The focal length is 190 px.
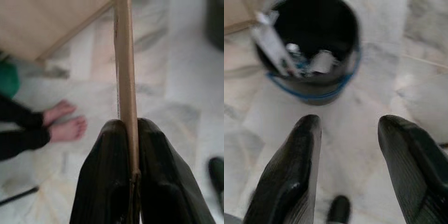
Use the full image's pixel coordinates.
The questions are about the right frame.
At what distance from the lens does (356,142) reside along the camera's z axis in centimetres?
69.0

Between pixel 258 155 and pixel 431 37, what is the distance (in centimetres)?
86.7

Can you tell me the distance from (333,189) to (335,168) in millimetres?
71

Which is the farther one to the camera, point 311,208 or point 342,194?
point 342,194

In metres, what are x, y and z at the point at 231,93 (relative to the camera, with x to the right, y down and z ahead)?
(-0.450, -0.081, 0.775)

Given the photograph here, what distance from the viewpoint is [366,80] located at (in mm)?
750

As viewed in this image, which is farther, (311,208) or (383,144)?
(383,144)

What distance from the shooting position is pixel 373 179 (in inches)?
25.72

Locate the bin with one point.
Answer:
(309, 46)

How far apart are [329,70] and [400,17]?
0.44 m

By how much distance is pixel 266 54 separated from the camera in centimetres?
48.1

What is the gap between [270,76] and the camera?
1.550 ft

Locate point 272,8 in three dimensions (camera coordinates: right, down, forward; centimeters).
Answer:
(-17.6, -28.7, 50.7)

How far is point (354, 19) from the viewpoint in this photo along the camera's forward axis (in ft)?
1.63

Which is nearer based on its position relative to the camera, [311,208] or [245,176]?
[311,208]

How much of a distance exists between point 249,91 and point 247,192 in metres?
0.40

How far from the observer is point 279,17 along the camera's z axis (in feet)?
1.74

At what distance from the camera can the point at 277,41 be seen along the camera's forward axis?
0.50 metres
